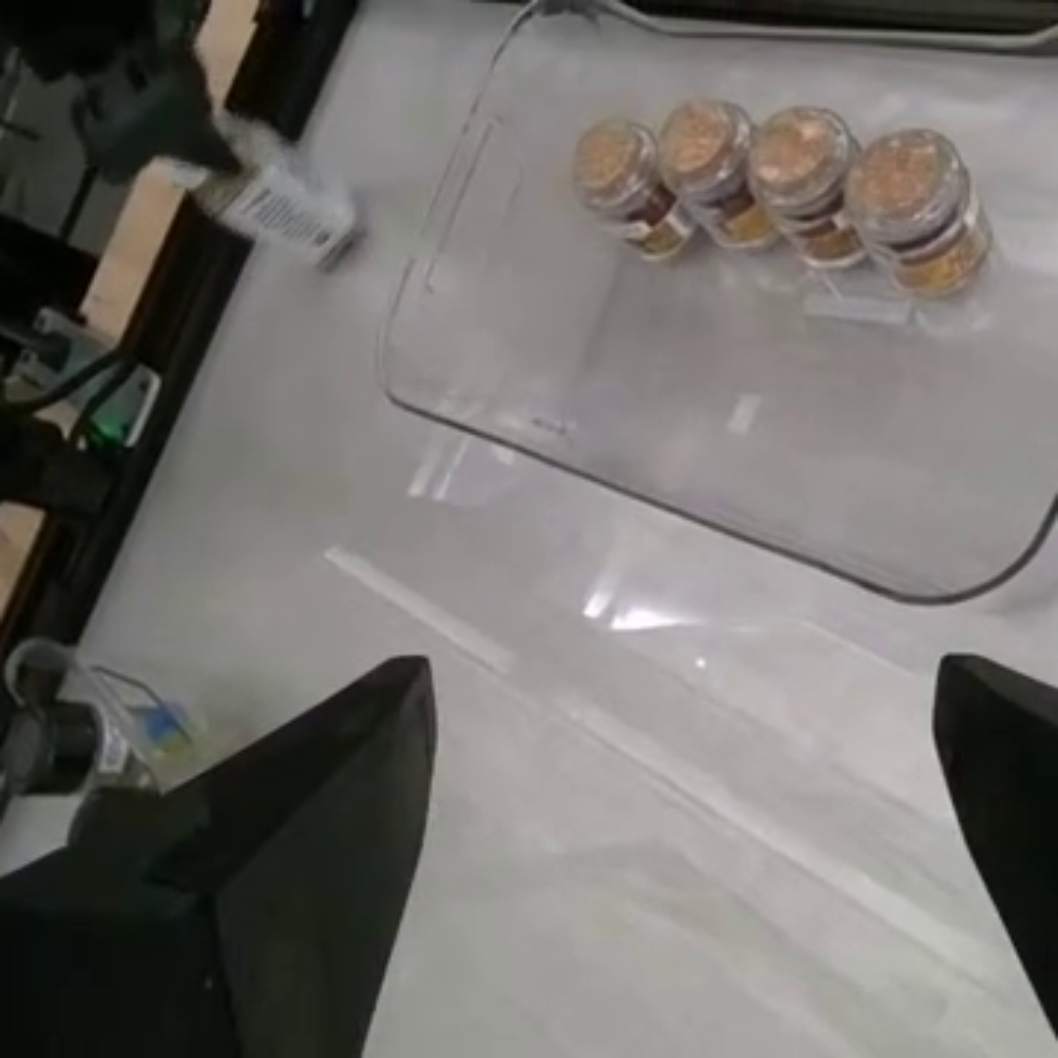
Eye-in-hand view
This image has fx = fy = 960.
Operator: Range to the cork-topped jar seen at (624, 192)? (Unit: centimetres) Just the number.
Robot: 38.1
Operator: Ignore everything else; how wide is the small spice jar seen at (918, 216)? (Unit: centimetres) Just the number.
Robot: 3.9
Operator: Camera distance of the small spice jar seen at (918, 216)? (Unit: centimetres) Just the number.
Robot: 31.2
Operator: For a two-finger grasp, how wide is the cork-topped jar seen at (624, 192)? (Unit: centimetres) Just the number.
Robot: 3.1
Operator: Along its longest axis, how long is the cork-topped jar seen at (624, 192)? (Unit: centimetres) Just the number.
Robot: 6.2
